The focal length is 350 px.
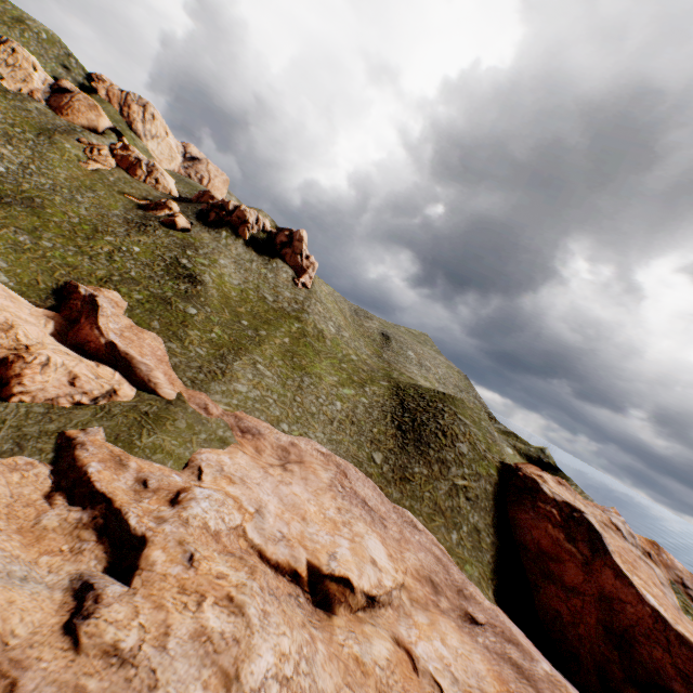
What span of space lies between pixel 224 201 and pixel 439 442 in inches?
2345

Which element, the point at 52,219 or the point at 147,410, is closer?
the point at 147,410

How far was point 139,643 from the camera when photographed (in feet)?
35.8

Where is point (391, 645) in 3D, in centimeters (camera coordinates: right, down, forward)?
(229, 1526, 1766)

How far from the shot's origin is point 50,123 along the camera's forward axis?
6012 cm

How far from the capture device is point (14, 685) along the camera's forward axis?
9180 mm

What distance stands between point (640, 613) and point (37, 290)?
192 feet

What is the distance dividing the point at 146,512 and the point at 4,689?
7.63 meters

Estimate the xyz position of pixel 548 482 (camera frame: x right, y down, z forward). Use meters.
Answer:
(22.75, 15.31, 39.03)

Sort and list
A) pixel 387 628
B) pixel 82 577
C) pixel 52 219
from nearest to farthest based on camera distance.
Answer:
pixel 82 577, pixel 387 628, pixel 52 219

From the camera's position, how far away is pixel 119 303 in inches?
1416

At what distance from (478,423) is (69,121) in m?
88.8

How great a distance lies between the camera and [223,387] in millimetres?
32000

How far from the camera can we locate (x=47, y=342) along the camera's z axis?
2605 cm

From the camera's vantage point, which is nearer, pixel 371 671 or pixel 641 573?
pixel 371 671

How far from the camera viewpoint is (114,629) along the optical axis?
11.1 metres

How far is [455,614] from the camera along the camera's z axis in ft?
71.4

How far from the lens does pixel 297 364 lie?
4234cm

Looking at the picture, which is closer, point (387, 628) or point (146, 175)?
point (387, 628)

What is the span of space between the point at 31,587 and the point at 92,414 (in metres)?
13.8

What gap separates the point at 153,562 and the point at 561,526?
35.7 metres

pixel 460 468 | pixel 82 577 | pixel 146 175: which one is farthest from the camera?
pixel 146 175

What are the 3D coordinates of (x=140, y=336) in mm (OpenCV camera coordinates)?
(-18938, -944, 31812)
